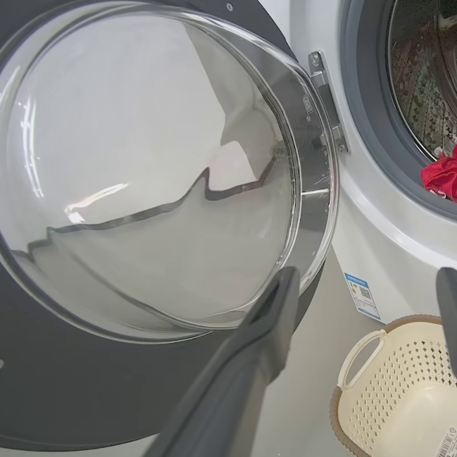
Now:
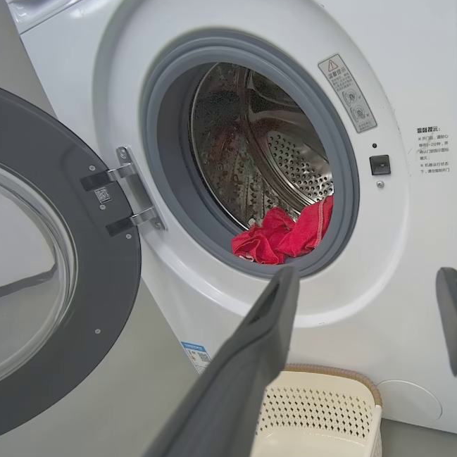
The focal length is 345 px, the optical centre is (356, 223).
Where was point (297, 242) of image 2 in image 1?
out of view
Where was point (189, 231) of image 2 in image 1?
[375, 154]
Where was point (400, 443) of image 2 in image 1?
out of view
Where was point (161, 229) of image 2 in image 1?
[344, 151]
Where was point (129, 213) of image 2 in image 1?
[321, 129]
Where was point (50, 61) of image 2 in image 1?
out of view
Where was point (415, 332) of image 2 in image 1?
out of view
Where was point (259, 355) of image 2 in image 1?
on the gripper
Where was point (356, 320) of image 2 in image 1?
out of view
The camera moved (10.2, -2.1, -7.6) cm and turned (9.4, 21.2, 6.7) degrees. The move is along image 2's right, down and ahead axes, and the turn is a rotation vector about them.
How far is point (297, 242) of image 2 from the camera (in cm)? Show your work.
Same point in image 1: out of view, so can't triangulate
Depth by eye ≈ 50.9 cm
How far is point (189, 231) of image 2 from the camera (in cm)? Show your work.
Same point in image 1: (375, 154)
Lens distortion: small
Without the rotation = (375, 154) rotated by (-9.4, -21.2, -6.7) degrees = (239, 216)
Shift in x = 239 − 189 = 50 px
Pixels from centre = 239 − 356 = -117 px
Depth = (focal length × move right − pixels from centre × move ahead) ÷ shift = (345 × 10.2 − (-117) × (-7.6)) ÷ 50 = (3519 − 889.2) ÷ 50 = 2629.8 ÷ 50 = 52.6 cm
